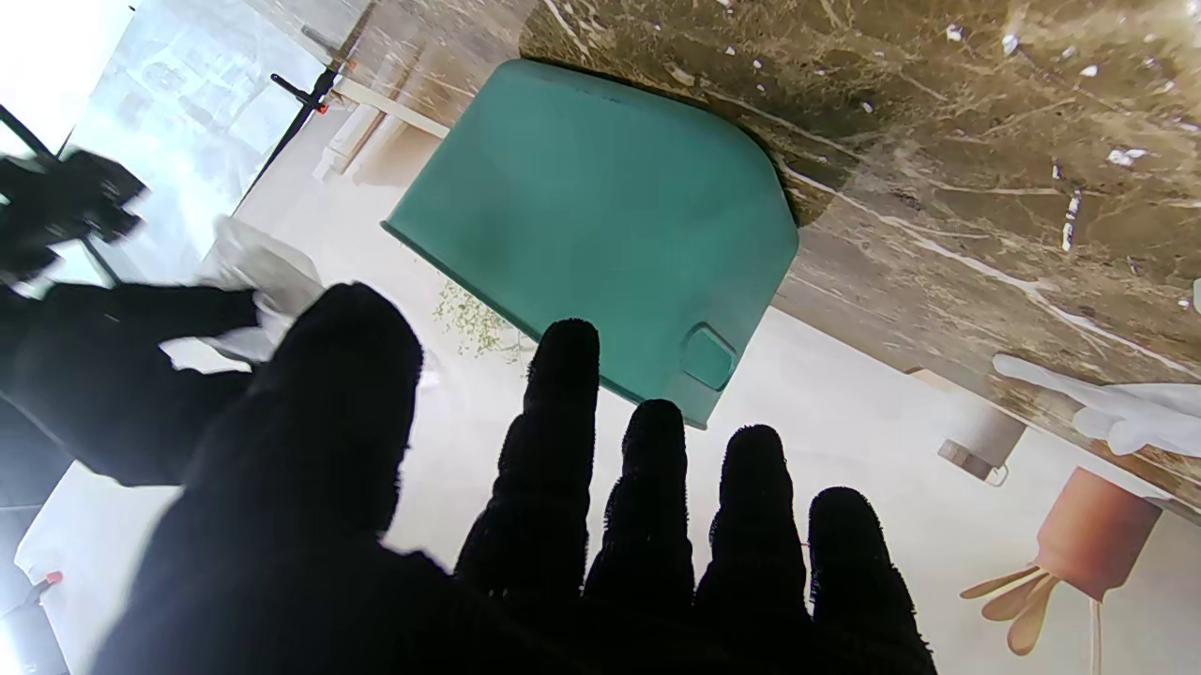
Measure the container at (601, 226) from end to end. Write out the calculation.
Actual size ≈ 23.3 cm
Edge pixels: (461, 117), (761, 317)
Size in pixels = √((761 - 461)² + (317 - 117)²) = 361 px
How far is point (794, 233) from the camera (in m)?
0.334
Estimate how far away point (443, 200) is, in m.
0.311
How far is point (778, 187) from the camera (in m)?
0.285
